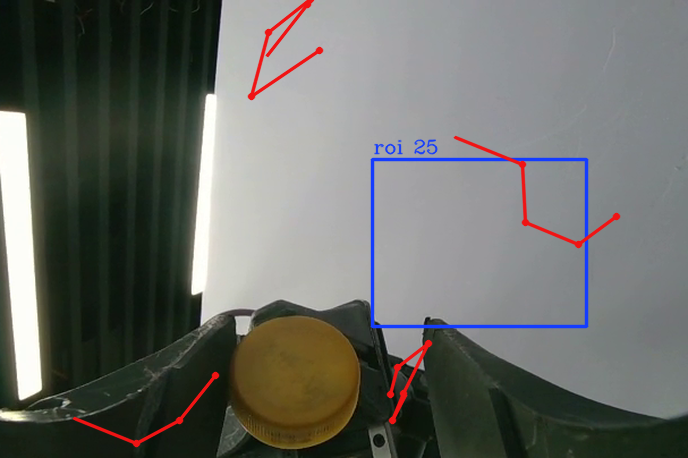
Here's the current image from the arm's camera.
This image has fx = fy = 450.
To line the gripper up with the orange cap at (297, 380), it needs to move 0.8 centimeters left.
